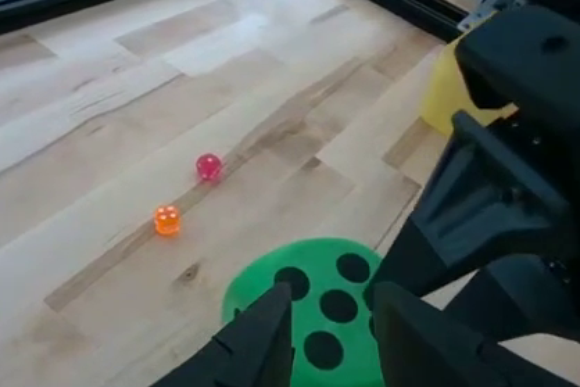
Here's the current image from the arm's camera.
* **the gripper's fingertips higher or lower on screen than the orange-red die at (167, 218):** lower
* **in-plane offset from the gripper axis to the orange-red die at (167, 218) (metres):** left 0.094 and down 0.043
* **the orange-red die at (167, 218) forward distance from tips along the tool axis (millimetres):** 178
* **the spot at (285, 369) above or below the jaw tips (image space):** below
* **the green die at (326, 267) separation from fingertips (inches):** 3.9
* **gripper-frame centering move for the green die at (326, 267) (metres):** right 0.004 and down 0.036
